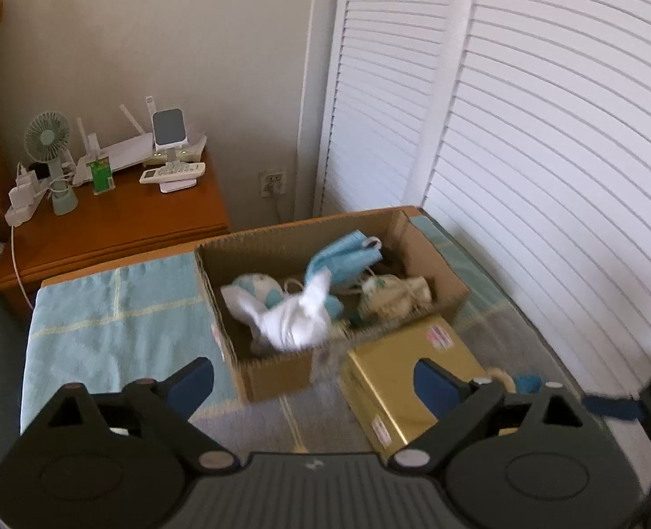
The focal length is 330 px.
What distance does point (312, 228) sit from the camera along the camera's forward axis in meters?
0.337

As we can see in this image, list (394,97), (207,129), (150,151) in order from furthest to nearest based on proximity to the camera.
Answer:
(207,129)
(150,151)
(394,97)

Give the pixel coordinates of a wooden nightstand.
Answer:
[108,224]

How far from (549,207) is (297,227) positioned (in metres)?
0.294

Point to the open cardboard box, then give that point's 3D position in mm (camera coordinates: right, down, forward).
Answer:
(273, 376), at (-37, 81, 231)

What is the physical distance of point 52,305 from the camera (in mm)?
293

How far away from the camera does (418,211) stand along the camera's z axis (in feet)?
1.691

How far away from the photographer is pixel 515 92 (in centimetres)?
32.3

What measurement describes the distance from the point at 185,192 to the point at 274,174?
428 mm

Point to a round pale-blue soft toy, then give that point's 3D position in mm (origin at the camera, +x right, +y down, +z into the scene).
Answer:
[258,289], at (-57, 21, 281)

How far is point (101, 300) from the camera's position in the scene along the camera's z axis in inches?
12.29

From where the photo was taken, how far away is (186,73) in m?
0.674

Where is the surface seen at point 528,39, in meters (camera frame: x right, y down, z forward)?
(0.244, -0.273, 0.273)

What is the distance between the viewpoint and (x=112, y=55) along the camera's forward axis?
0.548 meters

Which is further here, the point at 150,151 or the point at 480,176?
the point at 150,151

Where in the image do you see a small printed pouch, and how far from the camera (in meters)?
(396, 291), 0.318 meters

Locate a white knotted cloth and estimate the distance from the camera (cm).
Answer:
(294, 318), 24.1 cm

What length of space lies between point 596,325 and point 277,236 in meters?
0.370

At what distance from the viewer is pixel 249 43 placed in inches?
27.20

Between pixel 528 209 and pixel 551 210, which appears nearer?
pixel 551 210

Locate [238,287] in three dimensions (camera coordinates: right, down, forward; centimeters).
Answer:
(-7.3, 1.9, 27.1)

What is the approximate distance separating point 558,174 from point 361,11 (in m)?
0.589
